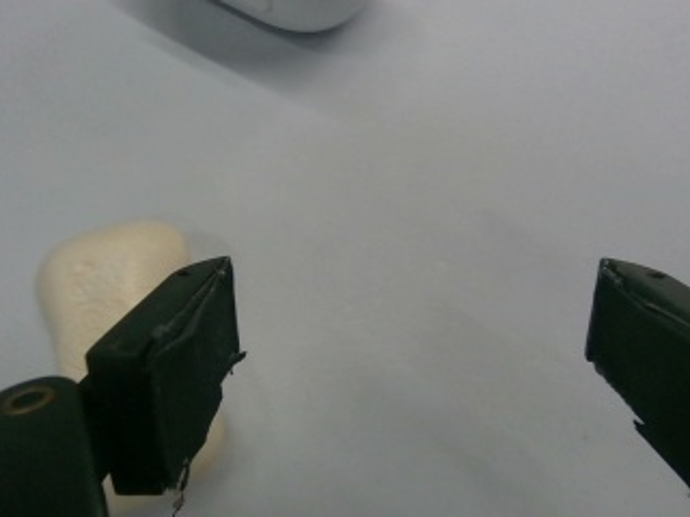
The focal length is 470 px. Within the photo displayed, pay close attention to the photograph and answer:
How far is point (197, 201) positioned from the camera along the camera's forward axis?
0.679 ft

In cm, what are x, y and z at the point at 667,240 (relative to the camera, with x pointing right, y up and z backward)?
(14.6, 0.8, -20.3)

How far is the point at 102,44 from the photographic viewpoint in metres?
0.244

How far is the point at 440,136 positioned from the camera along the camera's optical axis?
0.223 metres

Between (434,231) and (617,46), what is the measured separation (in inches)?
6.49

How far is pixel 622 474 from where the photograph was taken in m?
0.164

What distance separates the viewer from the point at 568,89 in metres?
0.238

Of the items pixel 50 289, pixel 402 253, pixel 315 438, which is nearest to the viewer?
pixel 50 289

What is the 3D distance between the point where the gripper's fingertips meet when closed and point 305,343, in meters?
0.081

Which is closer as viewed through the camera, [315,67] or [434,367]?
[434,367]

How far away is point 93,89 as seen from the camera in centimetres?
23.2

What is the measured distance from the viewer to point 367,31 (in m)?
0.251

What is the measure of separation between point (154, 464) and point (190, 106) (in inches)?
7.69

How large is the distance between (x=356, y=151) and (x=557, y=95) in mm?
112

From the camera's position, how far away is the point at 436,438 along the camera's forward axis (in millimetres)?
169

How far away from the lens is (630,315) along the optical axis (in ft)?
0.257

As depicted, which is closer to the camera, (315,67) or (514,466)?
(514,466)

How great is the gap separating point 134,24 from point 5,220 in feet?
0.397

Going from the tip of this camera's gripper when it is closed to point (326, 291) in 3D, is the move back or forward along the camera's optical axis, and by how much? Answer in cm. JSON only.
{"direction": "forward", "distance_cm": 7.9}

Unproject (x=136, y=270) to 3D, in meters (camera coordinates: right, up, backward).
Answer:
(-0.065, -0.004, -0.152)

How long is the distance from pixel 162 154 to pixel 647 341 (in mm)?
204

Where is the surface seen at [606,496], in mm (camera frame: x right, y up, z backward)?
(94, -85, -161)

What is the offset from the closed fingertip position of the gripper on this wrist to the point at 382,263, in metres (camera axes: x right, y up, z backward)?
(0.001, 0.004, -0.084)

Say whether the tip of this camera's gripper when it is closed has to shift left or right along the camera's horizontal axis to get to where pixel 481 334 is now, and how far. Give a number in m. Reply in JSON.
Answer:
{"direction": "right", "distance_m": 0.039}

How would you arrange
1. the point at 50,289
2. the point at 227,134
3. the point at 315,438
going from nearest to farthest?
1. the point at 50,289
2. the point at 315,438
3. the point at 227,134

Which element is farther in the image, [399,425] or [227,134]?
[227,134]

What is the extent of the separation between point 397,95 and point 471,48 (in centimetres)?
5.5
